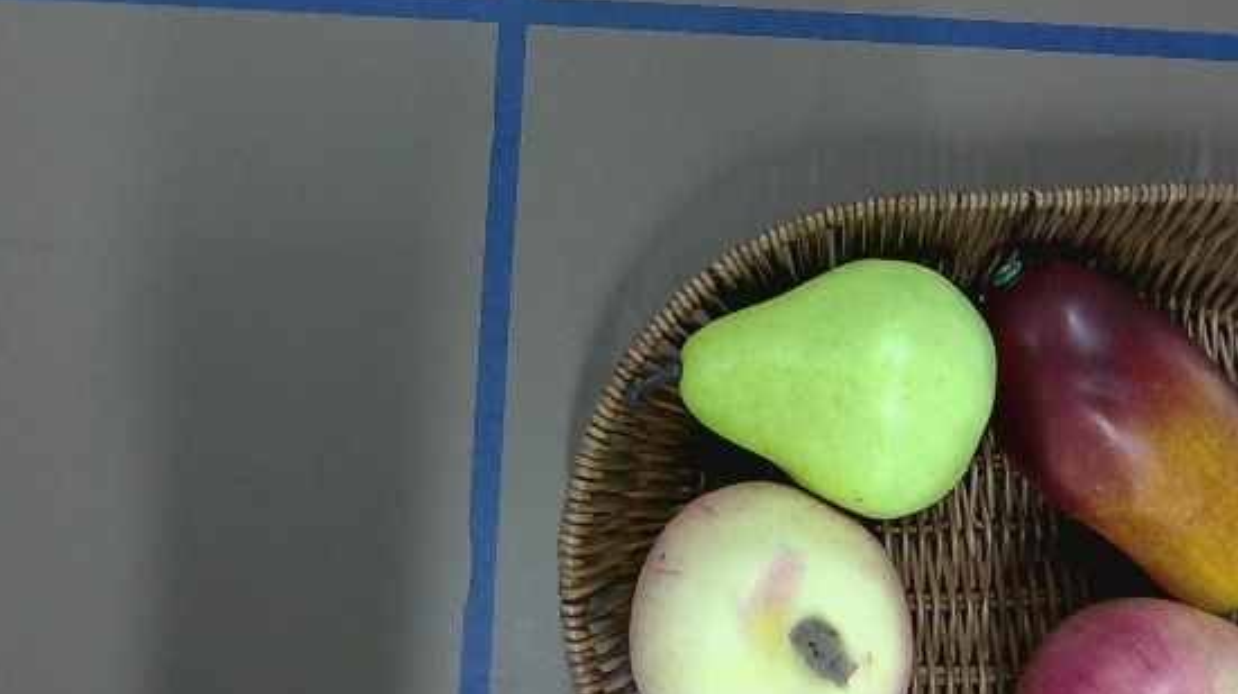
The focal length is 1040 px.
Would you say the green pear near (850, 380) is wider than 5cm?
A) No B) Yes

B)

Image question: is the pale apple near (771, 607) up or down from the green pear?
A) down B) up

A)

